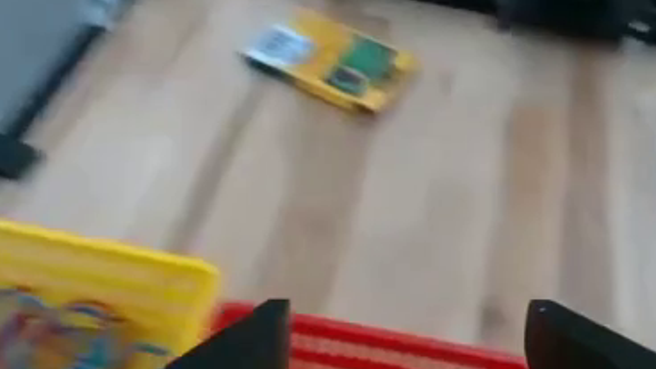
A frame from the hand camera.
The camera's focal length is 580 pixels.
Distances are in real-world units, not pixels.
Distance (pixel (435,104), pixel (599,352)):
36.8 cm
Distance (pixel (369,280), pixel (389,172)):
8.5 cm
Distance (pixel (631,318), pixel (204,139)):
29.9 cm
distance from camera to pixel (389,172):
39.4 cm
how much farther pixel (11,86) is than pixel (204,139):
122.2 cm
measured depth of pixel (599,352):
7.8 cm
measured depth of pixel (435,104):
43.3 cm
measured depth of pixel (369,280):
34.3 cm
